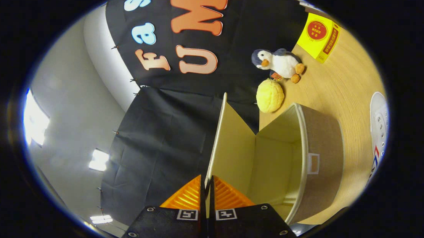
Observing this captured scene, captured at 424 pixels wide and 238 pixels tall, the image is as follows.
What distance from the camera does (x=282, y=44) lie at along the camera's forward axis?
490 mm

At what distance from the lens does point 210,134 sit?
3.317ft

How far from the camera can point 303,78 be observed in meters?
0.37

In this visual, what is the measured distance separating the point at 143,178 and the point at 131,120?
0.64 metres

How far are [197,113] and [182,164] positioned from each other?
1.687 feet

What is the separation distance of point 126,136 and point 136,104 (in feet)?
1.30

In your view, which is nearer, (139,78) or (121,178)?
(121,178)

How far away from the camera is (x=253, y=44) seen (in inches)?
22.47

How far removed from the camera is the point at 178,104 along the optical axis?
1.12 m

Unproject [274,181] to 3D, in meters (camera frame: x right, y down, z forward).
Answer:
(0.183, 0.201, 0.285)

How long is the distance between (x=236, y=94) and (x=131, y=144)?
3.472 ft

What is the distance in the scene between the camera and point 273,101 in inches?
19.78

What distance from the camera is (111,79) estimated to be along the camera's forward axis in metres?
1.41

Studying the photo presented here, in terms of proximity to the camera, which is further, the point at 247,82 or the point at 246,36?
the point at 247,82

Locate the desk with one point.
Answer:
(347,89)

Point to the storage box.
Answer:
(320,150)

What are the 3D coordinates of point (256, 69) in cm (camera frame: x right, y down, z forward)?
(30.4, -38.6, 74.8)

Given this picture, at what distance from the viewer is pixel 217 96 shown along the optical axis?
1.13 meters

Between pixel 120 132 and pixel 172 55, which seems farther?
pixel 120 132
